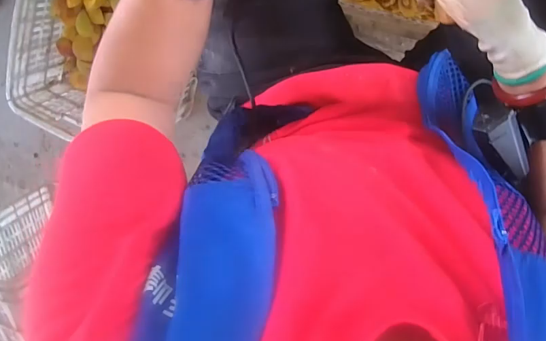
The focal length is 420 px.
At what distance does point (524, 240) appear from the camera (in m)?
0.241

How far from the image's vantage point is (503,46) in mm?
251

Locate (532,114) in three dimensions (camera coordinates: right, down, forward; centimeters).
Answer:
(20.2, -3.8, 27.9)

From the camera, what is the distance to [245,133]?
383 millimetres

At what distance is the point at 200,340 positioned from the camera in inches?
6.82

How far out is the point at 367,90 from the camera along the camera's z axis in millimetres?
411

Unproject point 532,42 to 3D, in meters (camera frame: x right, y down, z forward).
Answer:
(0.182, -0.086, 0.242)

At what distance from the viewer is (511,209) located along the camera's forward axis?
26.7 centimetres

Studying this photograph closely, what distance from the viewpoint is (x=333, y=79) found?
1.392 ft

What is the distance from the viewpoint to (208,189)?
0.253 metres

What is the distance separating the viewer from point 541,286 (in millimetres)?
214
